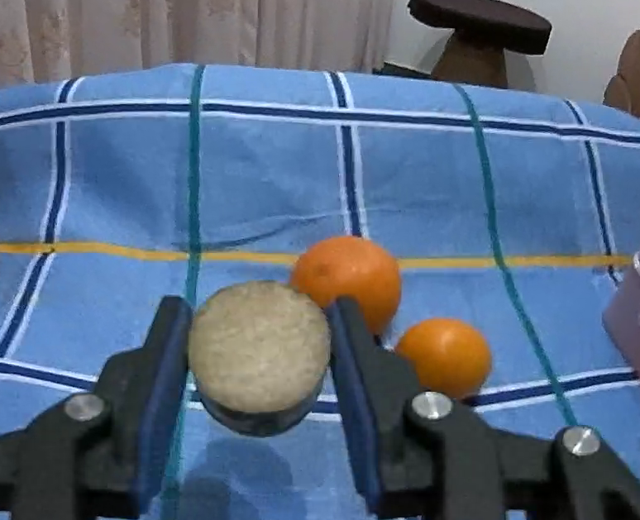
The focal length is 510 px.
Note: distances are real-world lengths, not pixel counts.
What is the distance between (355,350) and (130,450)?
47 millimetres

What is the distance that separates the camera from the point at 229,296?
0.120 m

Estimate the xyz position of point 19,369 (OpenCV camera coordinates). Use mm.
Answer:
(-115, 47, 171)

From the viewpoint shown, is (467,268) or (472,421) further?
(467,268)

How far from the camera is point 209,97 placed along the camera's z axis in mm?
253

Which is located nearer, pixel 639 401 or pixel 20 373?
pixel 20 373

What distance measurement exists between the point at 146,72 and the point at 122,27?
2.781ft

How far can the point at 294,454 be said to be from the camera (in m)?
0.168

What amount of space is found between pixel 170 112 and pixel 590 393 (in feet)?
0.812

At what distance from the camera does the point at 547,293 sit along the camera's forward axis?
0.247m

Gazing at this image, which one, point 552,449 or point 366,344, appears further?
point 366,344

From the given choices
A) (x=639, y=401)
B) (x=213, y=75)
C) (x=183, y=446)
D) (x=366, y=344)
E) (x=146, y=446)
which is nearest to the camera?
(x=146, y=446)

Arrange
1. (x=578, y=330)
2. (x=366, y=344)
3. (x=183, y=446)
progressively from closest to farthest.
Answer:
(x=366, y=344)
(x=183, y=446)
(x=578, y=330)

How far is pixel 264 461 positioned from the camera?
16.3cm

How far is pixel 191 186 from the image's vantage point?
0.242 m

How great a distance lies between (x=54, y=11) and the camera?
78.6 cm

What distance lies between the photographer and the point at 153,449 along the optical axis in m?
0.078

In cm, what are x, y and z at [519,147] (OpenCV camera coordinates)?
(11.6, -6.1, 27.1)

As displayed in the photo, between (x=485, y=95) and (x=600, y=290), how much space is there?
0.442 ft

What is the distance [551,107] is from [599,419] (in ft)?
0.630

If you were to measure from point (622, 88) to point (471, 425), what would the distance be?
7.098 feet

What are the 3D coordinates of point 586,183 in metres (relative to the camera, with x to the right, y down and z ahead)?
(0.162, -0.040, 0.274)

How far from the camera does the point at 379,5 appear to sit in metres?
2.131
